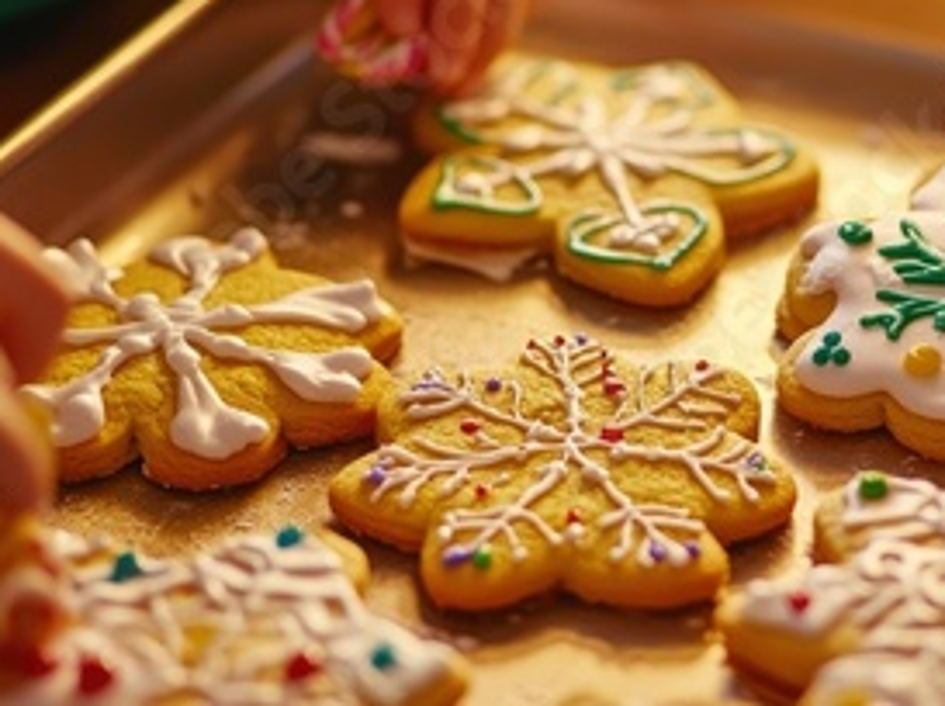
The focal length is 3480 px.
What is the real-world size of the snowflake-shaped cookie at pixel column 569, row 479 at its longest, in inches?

About 3.5 in

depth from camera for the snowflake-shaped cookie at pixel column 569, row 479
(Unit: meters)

About 0.673 m

